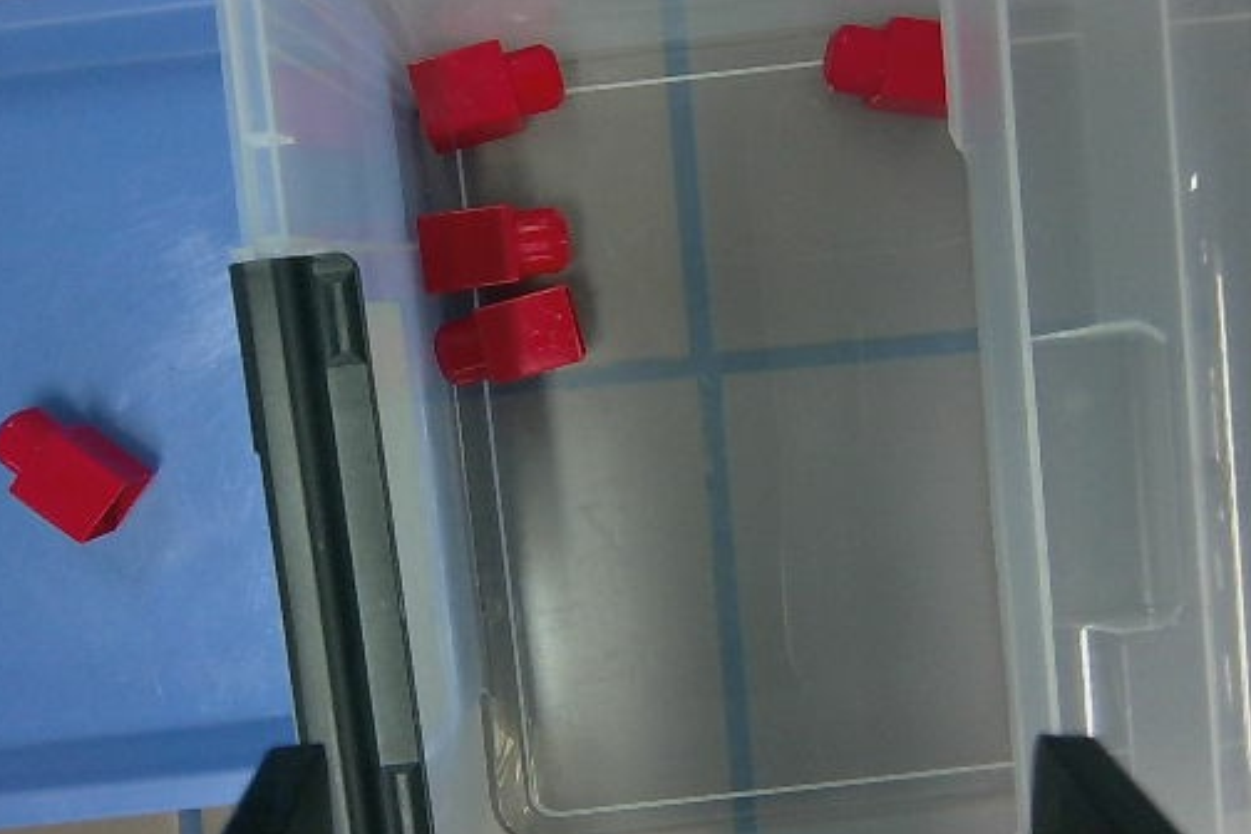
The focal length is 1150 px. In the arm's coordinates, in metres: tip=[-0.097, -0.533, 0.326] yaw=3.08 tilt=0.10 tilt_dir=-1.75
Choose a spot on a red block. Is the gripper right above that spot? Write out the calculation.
Red block: pixel (78, 482)
Where the gripper would land: (612, 477)
Offset right in the image ≈ -0.214 m
Offset up in the image ≈ 0.005 m
Image right, in the arm's axes = (cos(yaw), sin(yaw)) = (cos(3.08), sin(3.08)) = (-0.998, 0.062)
Image up, in the arm's axes = (-sin(yaw), cos(yaw)) = (-0.062, -0.998)
Move = offset right * image right + offset up * image up = -0.214 * (-0.998, 0.062) + 0.005 * (-0.062, -0.998) = (0.213, -0.018) m
New position = tip + move = (-0.097, -0.533) + (0.213, -0.018) = (0.116, -0.551) m
Length of the move = sqrt(0.213^2 + (-0.018)^2) = 0.214 m
Lined up (within 0.02 m)? 0.214 >= 0.02, so no
